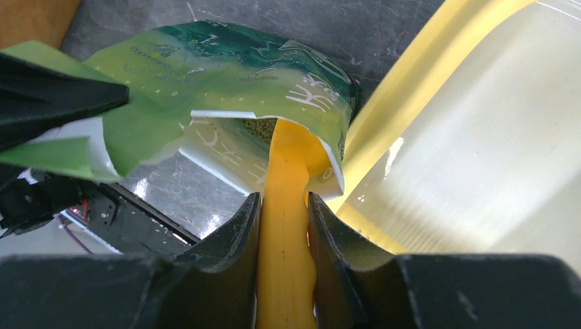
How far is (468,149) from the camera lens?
0.35 meters

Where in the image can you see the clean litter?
(255, 131)

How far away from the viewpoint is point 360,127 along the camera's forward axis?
0.30 metres

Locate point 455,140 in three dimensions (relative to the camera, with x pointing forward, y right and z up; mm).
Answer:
(354, 200, 30)

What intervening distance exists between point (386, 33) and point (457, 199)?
0.22 metres

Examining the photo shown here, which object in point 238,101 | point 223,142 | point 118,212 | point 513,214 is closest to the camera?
point 238,101

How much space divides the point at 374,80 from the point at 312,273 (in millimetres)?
313

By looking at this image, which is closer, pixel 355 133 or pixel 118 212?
pixel 355 133

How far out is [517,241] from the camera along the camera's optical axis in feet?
1.20

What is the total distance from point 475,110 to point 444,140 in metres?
0.05

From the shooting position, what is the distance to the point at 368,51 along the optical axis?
0.36 meters

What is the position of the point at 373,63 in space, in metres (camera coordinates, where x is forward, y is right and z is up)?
(0.359, 0.103, 0.124)

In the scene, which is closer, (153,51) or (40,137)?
(40,137)

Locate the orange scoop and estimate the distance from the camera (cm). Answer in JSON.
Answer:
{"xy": [284, 275], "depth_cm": 10.3}

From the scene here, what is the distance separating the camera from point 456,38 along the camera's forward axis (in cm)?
21.1

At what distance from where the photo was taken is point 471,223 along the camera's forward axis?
0.38 metres

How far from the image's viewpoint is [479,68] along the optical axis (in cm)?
32.8

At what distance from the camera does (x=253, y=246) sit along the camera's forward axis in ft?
0.33

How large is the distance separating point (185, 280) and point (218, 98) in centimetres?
14.9
